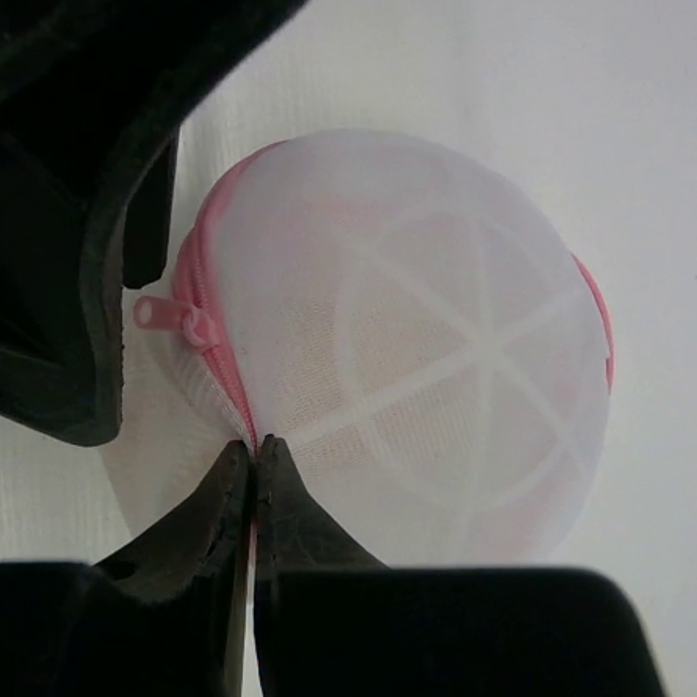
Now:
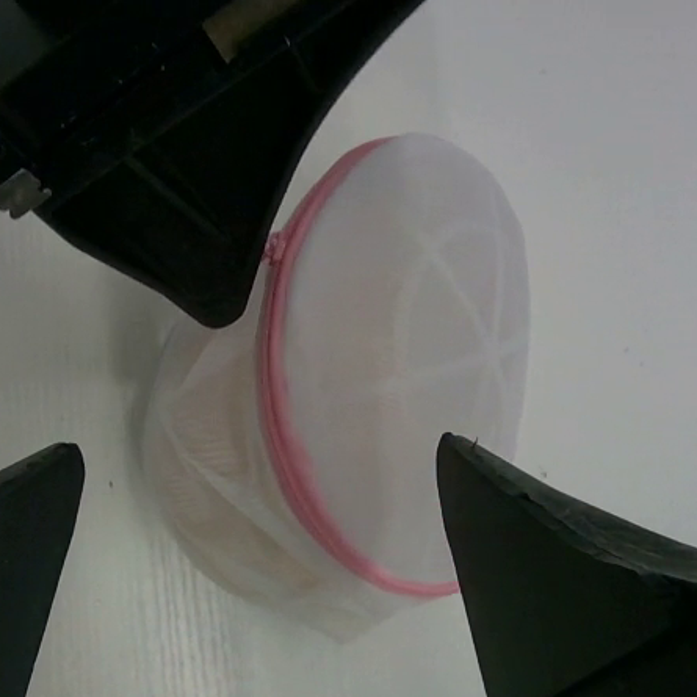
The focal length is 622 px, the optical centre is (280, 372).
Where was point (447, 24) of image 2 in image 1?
out of view
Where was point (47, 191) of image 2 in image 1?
moved
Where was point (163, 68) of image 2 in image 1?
moved
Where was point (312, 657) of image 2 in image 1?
hidden
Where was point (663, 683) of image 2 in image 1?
on the gripper
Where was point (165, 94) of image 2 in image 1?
moved
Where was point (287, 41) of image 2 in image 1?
moved
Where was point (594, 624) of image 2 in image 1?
on the gripper
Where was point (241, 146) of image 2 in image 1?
moved
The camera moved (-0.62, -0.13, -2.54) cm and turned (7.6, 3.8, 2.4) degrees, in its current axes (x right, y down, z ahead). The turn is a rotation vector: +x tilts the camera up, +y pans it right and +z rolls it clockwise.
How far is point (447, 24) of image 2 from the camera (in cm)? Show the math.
Match in image 1: out of view, so can't triangulate
Depth ≈ 36.9 cm
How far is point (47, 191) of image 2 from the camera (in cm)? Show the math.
Match in image 1: it moved, so can't triangulate
Depth ≈ 11.9 cm
